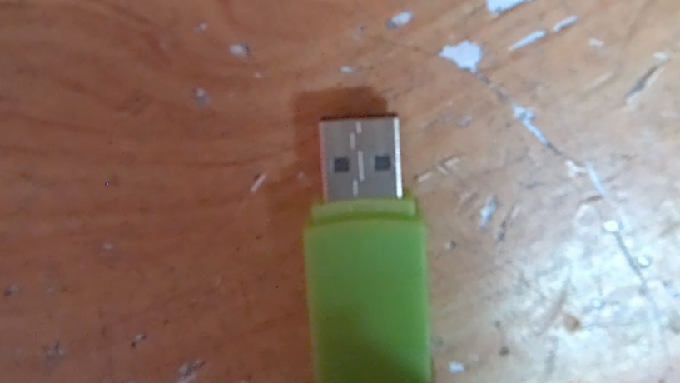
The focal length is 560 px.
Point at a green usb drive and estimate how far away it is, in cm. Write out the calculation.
Position in the image: (367, 318)
Edge pixels: (308, 295), (428, 289)
Size in the image = sqrt((428 - 308)**2 + (295 - 289)**2) = 120 px
Actual size ~ 1.8 cm
Distance = focal length * actual size / size in the image = 560 * 1.8 / 120 = 8.4 cm
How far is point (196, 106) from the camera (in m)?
0.084
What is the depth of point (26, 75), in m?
0.082
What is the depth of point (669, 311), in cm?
9.5
